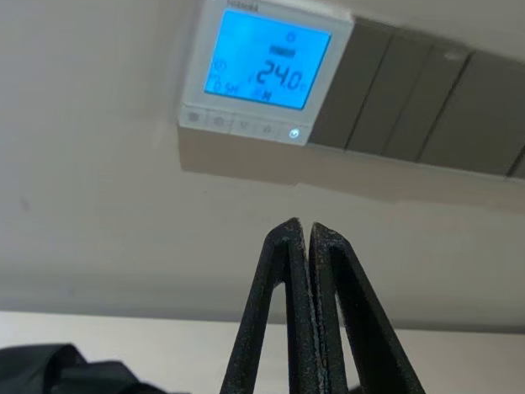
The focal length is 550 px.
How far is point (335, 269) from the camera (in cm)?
10.8
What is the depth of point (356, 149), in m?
0.369
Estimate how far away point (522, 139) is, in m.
0.394
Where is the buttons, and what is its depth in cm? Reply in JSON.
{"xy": [243, 125], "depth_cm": 33.9}
